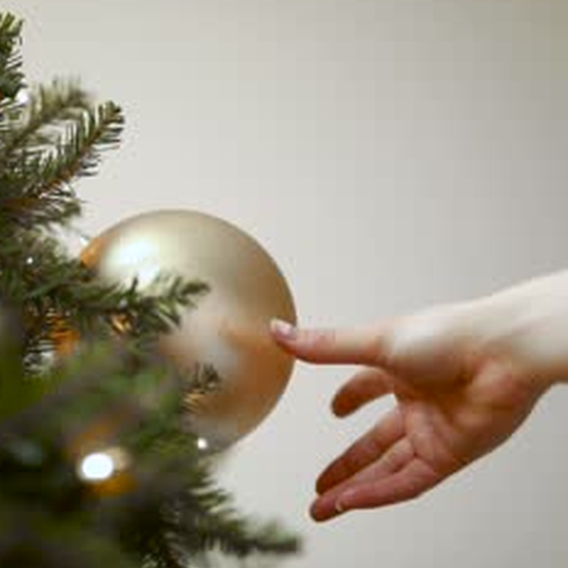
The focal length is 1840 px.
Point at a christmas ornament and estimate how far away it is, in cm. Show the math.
Location: (214, 314)
Edges: (153, 214), (268, 412)
Size in pixels = √((268 - 153)² + (412 - 214)²) = 229 px
Real size ≈ 14.0 cm
Depth = focal length · real size / size in pixels = 1840 · 14.0 / 229 = 112.5 cm
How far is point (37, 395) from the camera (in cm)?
73.2
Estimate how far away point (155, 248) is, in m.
1.122
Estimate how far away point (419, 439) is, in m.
1.227
